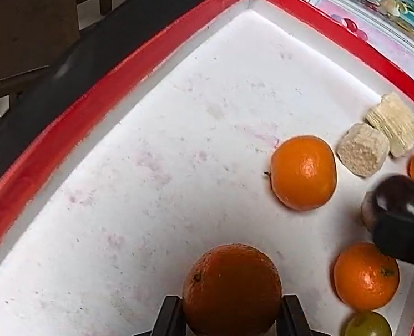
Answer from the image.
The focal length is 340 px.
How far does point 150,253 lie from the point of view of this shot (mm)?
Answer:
149
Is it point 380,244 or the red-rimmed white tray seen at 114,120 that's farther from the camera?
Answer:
red-rimmed white tray seen at 114,120
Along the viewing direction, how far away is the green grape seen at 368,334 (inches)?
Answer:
5.2
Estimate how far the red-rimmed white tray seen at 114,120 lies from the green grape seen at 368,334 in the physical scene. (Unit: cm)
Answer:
16.5
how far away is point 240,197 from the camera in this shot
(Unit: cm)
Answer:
17.0
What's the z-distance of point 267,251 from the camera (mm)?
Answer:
160
